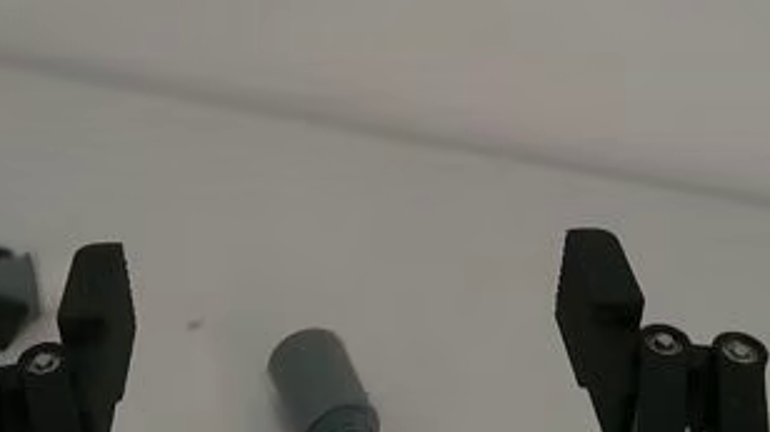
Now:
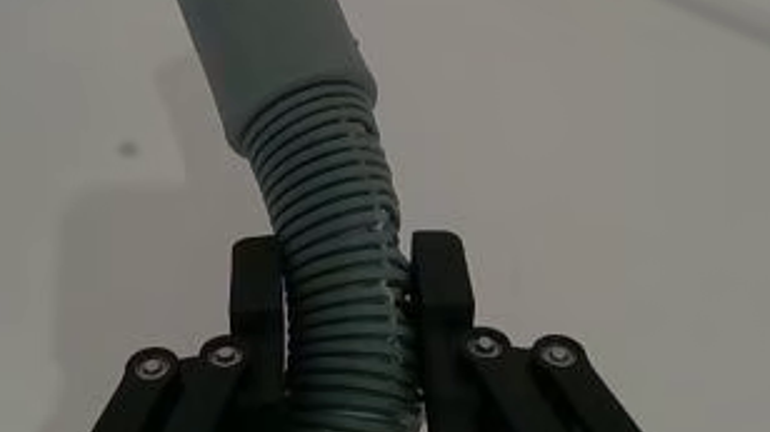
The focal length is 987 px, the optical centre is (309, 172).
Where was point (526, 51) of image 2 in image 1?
[457, 251]
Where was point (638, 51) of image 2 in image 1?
[531, 240]
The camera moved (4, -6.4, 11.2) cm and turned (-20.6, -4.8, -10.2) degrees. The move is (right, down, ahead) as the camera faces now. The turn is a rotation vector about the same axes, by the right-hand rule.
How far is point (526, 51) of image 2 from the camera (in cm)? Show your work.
Same point in image 1: (457, 251)
Lens distortion: small
Without the rotation = (457, 251) rotated by (20.6, 4.8, 10.2) degrees = (565, -77)
Shift in y = -77 - 51 = -128 px
Pixels from centre = -77 - 172 = -249 px
Depth = (focal length * move down - pixels from centre * move ahead) / shift = (987 * (-6.4) - (-249) * 11.2) / (-128) = (-6316.8 - (-2788.8)) / (-128) = -3528 / (-128) = 27.6 cm
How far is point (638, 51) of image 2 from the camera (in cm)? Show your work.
Same point in image 1: (531, 240)
Lens distortion: small
Without the rotation = (531, 240) rotated by (20.6, 4.8, 10.2) degrees = (646, -75)
Shift in y = -75 - 51 = -126 px
Pixels from centre = -75 - 172 = -247 px
Depth = (focal length * move down - pixels from centre * move ahead) / shift = (987 * (-6.4) - (-247) * 11.2) / (-126) = (-6316.8 - (-2766.4)) / (-126) = -3550.4 / (-126) = 28.2 cm
